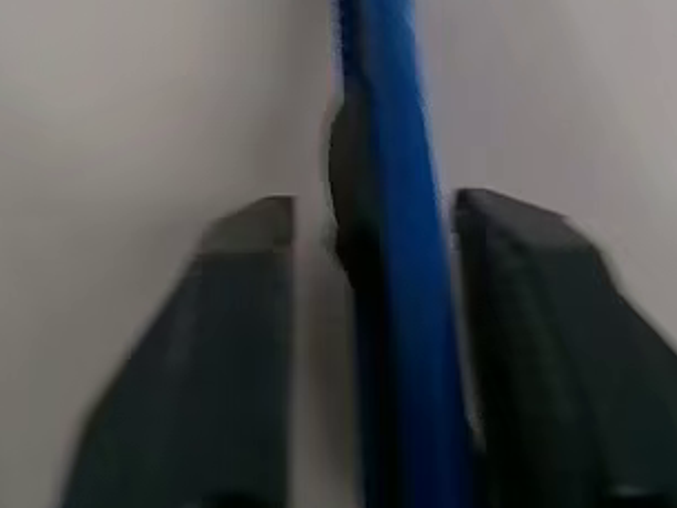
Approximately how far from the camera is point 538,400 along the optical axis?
68 mm

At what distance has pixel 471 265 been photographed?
0.276ft

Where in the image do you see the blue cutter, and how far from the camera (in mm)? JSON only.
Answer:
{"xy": [376, 27], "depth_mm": 97}

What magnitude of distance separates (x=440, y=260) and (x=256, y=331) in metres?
0.02

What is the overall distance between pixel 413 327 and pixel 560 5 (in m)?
0.07

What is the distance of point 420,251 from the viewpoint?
0.08 meters

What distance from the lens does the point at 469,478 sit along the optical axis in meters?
0.07

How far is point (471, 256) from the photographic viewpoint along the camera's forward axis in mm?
84

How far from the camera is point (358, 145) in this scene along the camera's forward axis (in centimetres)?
9.3

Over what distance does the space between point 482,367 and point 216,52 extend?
2.84 inches

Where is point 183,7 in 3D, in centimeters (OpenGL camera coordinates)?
(-2.4, 3.8, -13.3)

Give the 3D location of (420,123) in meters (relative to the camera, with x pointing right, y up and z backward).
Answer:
(0.009, 0.014, -0.092)

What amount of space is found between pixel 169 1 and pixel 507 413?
0.296 feet

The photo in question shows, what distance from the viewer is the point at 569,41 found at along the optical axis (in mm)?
130

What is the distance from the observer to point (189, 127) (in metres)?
0.12
